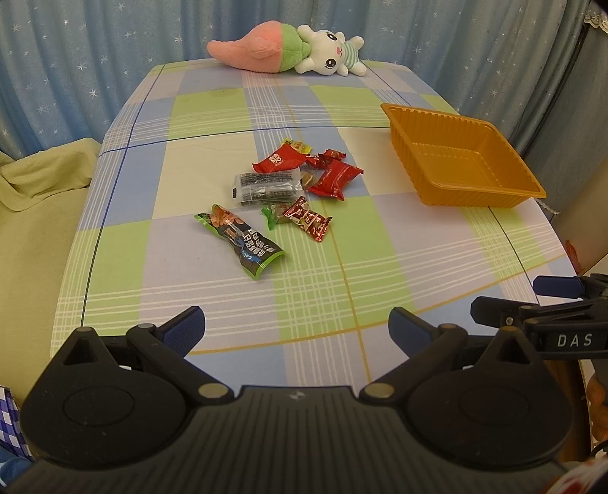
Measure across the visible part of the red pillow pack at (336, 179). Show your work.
Real size ≈ 5.6 cm
Edge pixels: (323, 197), (348, 163)
Size in pixels = √((348 − 323)² + (197 − 163)²) = 42 px
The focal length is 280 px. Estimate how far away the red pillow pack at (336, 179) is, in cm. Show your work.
Distance from the camera = focal length × real size ÷ size in pixels = 280 × 5.6 ÷ 42 = 37.3 cm
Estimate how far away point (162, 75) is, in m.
0.60
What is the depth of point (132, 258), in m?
0.30
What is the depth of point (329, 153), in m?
0.40
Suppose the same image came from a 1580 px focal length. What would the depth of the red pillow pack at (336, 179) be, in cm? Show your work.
Distance from the camera = focal length × real size ÷ size in pixels = 1580 × 5.6 ÷ 42 = 210.7 cm
